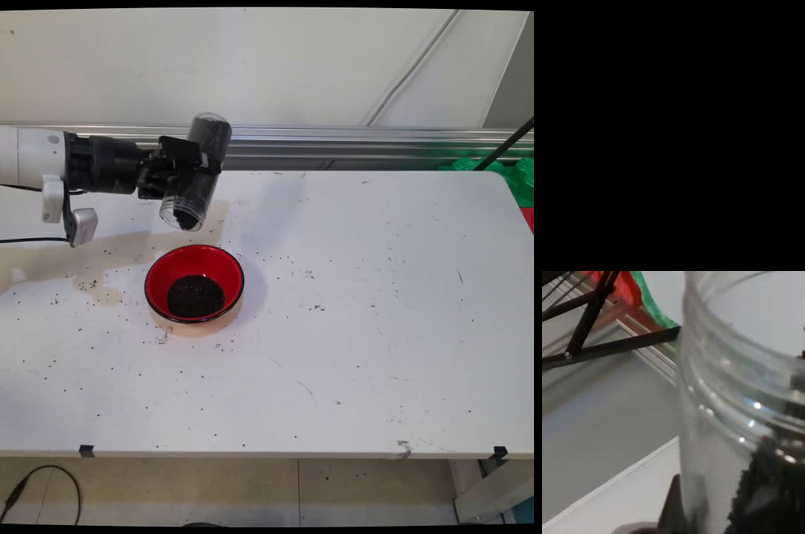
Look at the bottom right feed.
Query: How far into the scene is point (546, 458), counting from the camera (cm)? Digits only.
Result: 99.6
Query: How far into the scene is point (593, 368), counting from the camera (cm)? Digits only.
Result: 113.0
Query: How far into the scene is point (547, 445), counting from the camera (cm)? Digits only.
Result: 102.1
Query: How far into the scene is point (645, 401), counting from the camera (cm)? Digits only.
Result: 103.6
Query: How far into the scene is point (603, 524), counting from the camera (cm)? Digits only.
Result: 86.5
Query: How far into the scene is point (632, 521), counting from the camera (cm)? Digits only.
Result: 85.3
